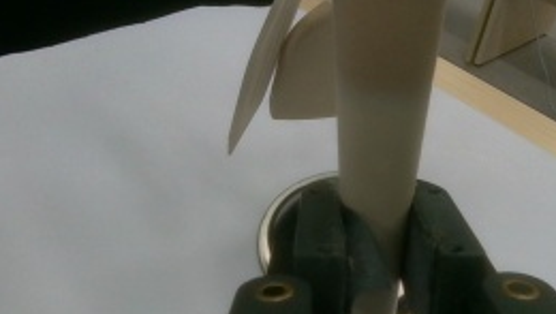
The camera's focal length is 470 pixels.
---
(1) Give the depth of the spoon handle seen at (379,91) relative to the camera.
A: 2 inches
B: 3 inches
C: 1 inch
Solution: B
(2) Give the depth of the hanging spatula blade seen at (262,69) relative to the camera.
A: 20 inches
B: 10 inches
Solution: B
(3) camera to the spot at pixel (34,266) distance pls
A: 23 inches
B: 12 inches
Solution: B
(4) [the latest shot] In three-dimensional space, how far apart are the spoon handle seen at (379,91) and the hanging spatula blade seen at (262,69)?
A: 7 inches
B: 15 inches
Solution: A
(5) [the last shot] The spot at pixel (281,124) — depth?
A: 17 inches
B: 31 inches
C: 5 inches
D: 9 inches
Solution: A
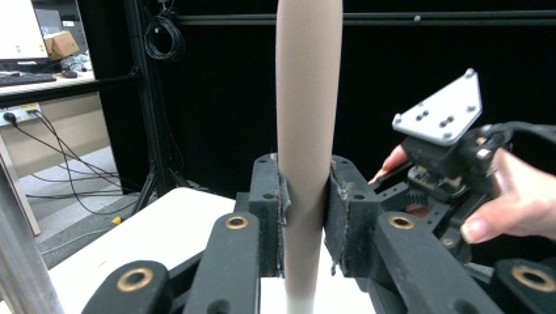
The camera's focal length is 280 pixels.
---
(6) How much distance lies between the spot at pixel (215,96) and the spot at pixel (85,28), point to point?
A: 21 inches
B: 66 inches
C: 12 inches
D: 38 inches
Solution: A
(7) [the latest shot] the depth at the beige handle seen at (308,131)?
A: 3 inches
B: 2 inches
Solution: A
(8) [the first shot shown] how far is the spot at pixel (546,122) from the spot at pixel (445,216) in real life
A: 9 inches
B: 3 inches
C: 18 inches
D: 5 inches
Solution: C
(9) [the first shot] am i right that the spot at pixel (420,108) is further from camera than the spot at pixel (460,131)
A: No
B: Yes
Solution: A
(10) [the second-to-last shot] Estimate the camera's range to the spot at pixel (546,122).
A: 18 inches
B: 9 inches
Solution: A
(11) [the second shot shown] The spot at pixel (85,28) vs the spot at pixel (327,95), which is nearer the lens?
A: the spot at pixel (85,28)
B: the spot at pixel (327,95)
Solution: B
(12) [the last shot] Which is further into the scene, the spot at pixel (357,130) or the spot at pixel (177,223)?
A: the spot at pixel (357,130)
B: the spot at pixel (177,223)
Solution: A
